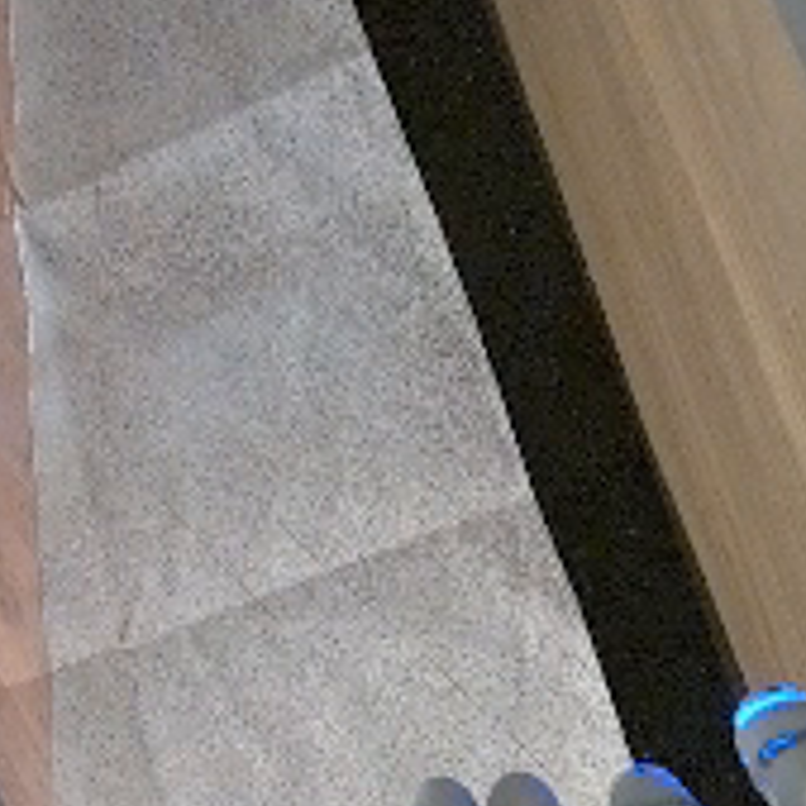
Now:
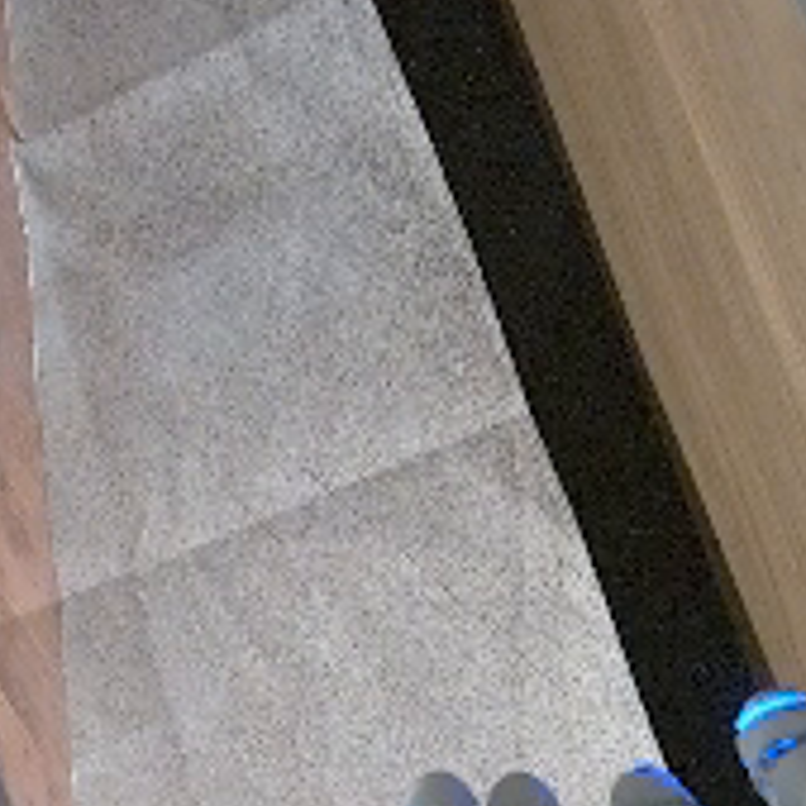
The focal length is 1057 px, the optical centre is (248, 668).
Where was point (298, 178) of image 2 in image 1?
[303, 252]
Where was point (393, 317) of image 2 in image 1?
[397, 392]
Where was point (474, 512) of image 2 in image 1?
[475, 597]
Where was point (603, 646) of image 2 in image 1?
[607, 741]
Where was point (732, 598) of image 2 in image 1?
[739, 686]
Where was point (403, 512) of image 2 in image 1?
[402, 595]
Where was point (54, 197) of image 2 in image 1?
[58, 263]
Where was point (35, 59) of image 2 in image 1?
[41, 122]
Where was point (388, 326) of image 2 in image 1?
[392, 402]
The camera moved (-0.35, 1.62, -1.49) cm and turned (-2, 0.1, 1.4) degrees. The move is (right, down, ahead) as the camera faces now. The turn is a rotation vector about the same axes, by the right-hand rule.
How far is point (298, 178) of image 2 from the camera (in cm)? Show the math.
Same point in image 1: (303, 252)
Lens distortion: small, but non-square pixels can throw off triangulation
Depth by eye ≈ 51.9 cm
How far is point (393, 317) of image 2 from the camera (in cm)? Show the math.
Same point in image 1: (397, 392)
Lens distortion: small, but non-square pixels can throw off triangulation
Depth by eye ≈ 49.6 cm
